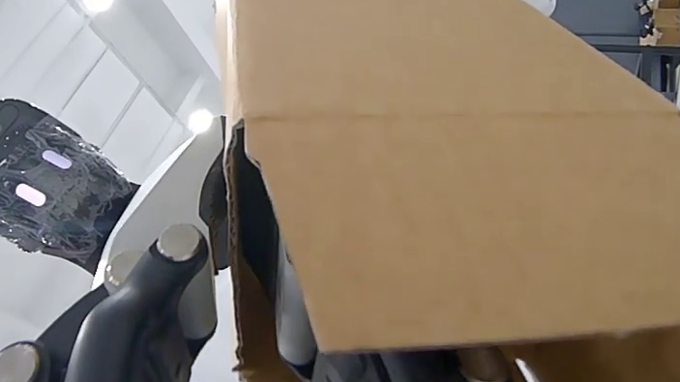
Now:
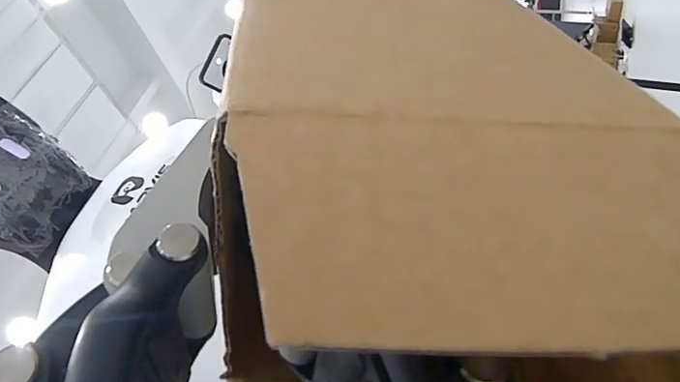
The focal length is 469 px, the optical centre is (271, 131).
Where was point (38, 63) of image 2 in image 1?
[86, 69]
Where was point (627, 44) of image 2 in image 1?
out of view
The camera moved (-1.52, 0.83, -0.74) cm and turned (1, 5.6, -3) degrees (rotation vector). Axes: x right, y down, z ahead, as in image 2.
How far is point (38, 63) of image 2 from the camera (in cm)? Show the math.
Match in image 1: (86, 69)
Lens distortion: small
With the camera's turn undone = (86, 69) rotated by (-1, -5.6, 3) degrees = (35, 64)
Disparity in x = 35 - 38 = -3 px, too small to triangulate
Estimated depth: about 371.7 cm
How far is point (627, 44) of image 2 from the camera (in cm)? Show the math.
Match in image 1: out of view, so can't triangulate
Estimated depth: about 383.7 cm
